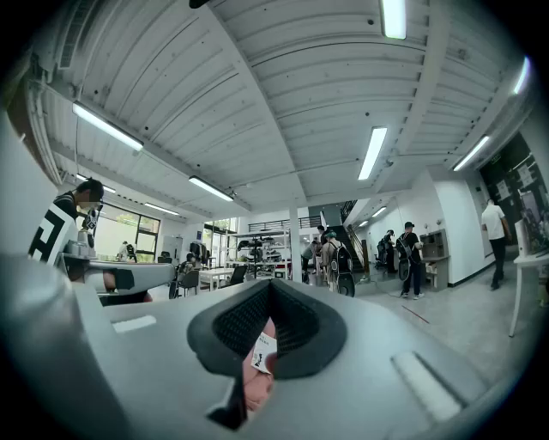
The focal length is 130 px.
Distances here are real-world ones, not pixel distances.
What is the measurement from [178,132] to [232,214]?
326.2 centimetres

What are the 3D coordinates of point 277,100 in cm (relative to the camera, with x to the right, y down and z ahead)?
(6.9, -138.1, 124.2)

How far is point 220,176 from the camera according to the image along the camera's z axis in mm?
2715

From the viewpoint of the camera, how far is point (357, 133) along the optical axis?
5.277 ft

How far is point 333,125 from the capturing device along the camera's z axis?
154.9 centimetres

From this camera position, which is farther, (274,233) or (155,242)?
(155,242)

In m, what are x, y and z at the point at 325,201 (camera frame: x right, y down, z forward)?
(1.533, -0.424, 3.535)

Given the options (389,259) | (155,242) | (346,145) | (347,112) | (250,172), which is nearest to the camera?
(347,112)

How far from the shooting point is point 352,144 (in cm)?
183.9

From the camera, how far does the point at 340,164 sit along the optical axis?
235.3cm

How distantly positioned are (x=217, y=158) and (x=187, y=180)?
3.723 ft

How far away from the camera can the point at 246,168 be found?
2493 millimetres

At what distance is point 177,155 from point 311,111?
7.675 feet

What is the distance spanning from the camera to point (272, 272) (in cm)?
339.3

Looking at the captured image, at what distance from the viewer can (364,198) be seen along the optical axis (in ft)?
10.346

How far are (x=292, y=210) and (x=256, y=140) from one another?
2317 mm

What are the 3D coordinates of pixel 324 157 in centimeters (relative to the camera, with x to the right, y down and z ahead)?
(98.4, -109.0, 220.1)

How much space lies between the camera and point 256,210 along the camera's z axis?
4.201 m

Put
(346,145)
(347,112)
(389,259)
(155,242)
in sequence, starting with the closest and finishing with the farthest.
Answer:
(347,112)
(346,145)
(389,259)
(155,242)

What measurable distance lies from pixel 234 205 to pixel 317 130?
3.304m

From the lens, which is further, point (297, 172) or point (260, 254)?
point (260, 254)

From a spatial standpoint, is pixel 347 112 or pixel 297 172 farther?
pixel 297 172

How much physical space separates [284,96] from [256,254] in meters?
3.253
